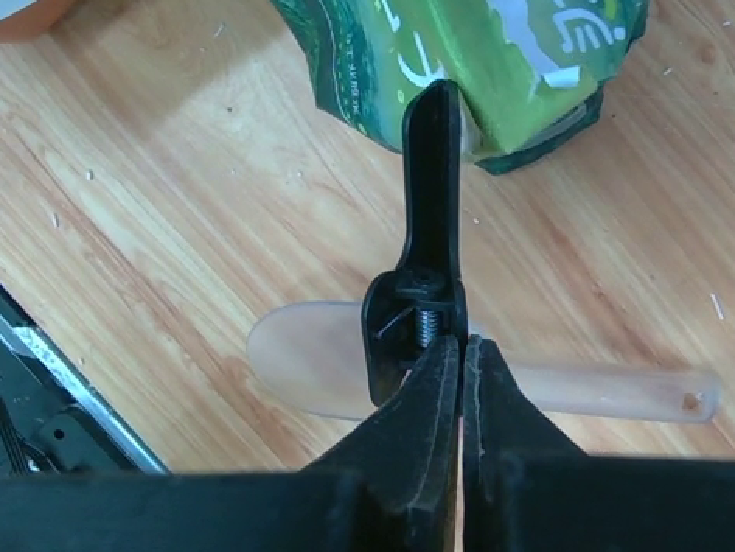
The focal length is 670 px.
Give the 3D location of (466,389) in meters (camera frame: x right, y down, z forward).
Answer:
(0.017, 0.019, 0.110)

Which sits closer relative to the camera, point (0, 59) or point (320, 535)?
point (320, 535)

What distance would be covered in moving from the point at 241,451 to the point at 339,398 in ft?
0.226

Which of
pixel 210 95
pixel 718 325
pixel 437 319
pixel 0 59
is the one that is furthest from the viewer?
pixel 0 59

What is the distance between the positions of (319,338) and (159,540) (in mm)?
335

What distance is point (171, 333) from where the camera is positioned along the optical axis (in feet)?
1.287

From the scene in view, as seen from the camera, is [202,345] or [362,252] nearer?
[362,252]

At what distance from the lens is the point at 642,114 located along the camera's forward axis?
313mm

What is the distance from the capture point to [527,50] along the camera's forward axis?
0.154 m

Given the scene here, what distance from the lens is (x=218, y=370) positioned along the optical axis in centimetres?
38.9

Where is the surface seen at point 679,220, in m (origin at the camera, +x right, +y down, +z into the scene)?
(0.157, -0.028, 0.317)

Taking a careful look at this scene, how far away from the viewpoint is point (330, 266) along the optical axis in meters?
0.364

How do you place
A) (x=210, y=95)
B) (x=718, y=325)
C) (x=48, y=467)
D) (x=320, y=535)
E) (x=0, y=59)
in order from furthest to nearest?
1. (x=48, y=467)
2. (x=0, y=59)
3. (x=210, y=95)
4. (x=718, y=325)
5. (x=320, y=535)

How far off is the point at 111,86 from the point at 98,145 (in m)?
0.032

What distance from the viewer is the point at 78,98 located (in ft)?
1.249

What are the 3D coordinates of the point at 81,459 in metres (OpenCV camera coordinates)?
(-0.162, 0.106, 0.408)

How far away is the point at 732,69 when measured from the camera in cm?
30.0

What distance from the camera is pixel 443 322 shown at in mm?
144

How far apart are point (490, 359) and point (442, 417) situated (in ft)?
0.105

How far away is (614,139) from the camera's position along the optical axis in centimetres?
31.8

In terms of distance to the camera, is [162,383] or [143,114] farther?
[162,383]

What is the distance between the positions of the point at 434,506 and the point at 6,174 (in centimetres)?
39.6

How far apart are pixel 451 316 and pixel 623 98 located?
22.3cm
